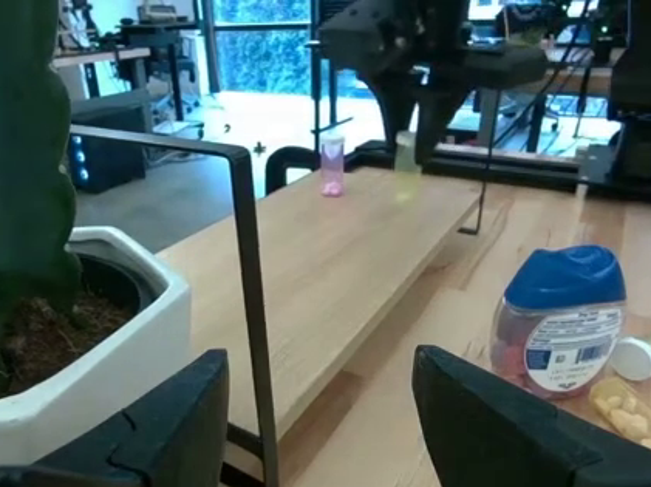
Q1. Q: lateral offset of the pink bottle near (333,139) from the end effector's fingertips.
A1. right: 49mm

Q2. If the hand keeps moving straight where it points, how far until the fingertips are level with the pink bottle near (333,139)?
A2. 438mm

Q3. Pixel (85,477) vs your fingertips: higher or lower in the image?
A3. lower

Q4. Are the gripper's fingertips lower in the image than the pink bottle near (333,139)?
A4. yes

